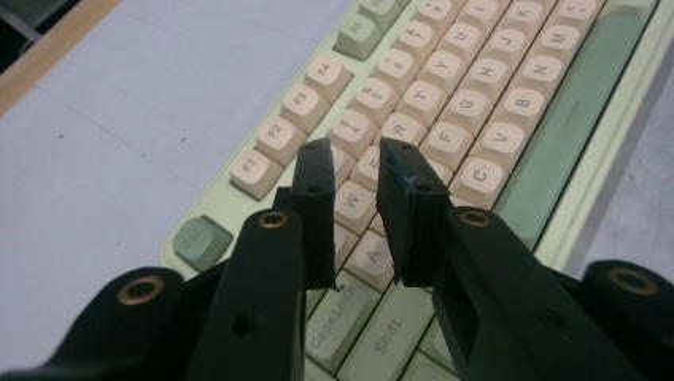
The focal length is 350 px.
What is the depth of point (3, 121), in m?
0.268
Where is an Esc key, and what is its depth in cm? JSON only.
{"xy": [201, 240], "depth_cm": 13.8}
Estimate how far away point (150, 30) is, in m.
0.274
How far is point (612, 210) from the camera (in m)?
0.142
